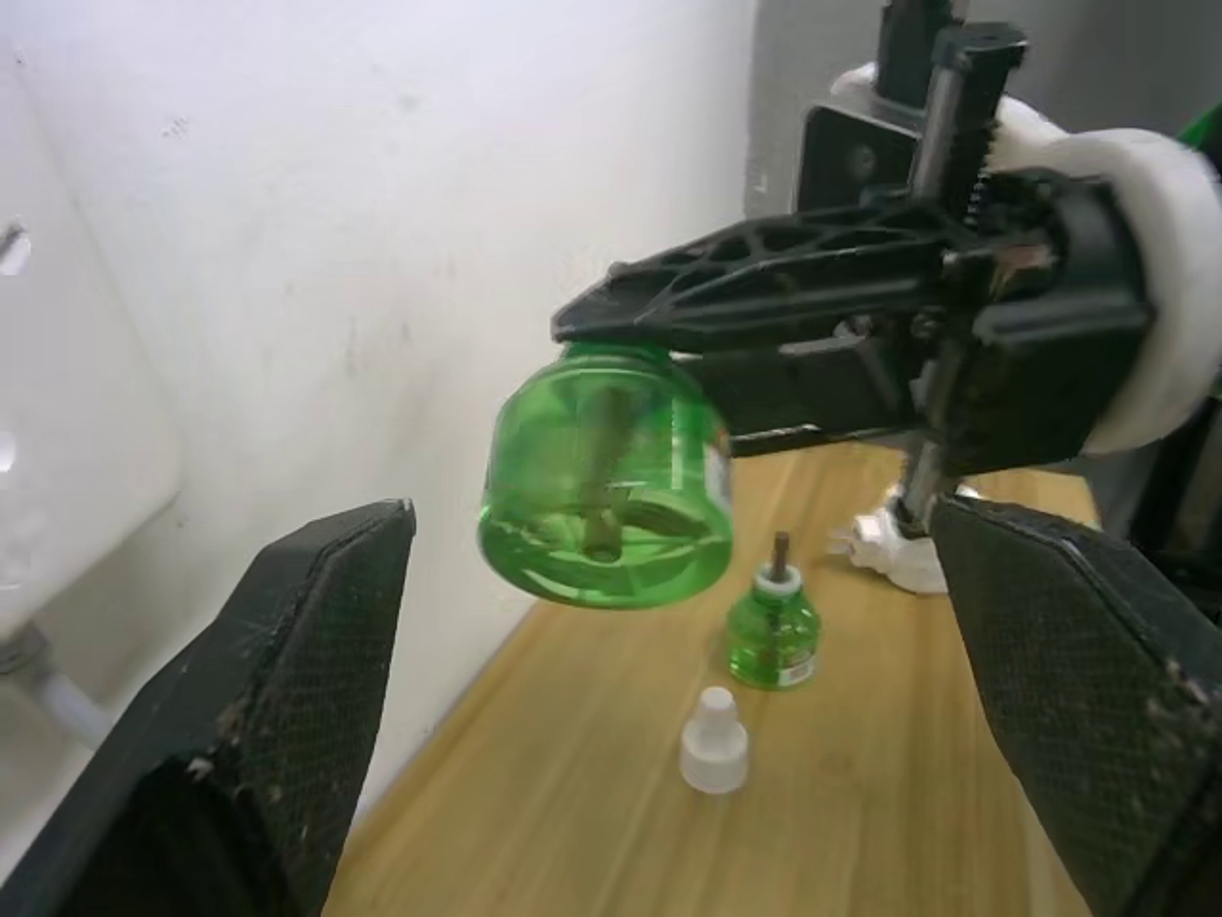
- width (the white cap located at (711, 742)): 1.0 inches
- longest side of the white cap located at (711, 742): 1.6 inches
